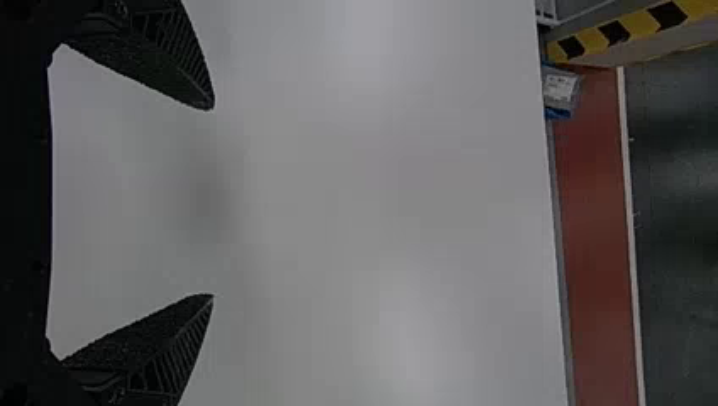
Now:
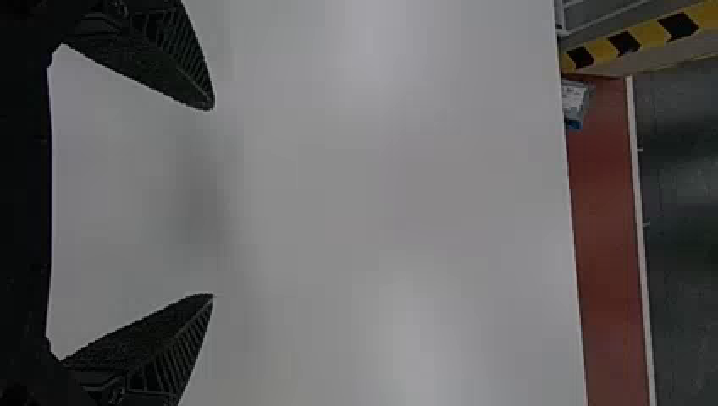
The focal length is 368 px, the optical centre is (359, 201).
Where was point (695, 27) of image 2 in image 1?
[684, 17]
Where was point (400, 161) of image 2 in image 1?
[372, 136]
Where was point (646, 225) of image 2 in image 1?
[635, 216]
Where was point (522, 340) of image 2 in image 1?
[498, 318]
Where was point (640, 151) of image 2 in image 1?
[631, 141]
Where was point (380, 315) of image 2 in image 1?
[351, 288]
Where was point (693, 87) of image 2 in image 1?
[683, 78]
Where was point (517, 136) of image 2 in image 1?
[493, 115]
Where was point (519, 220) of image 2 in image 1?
[495, 199]
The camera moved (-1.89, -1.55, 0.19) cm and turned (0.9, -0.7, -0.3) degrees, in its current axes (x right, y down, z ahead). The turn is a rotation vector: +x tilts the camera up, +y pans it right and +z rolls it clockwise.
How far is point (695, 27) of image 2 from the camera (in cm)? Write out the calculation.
In image 1: (684, 17)
Lens distortion: small
Corrected for the turn = (684, 17) rotated by (-0.9, 0.7, 0.3) degrees = (690, 24)
Shift in x = 690 - 695 = -5 px, too small to triangulate
Depth by eye ≈ 147.8 cm
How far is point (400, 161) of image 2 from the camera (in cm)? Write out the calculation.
In image 1: (372, 136)
Lens distortion: small
Corrected for the turn = (372, 136) rotated by (-0.9, 0.7, 0.3) degrees = (377, 142)
Shift in x = 377 - 400 = -23 px
Pixels from centre = 377 - 359 = 18 px
Depth = (focal length * move right - pixels from centre * move ahead) / shift = (368 * (-1.89) - 18 * 0.19) / (-23) = (-695.52 - 3.42) / (-23) = -698.94 / (-23) = 30.4 cm
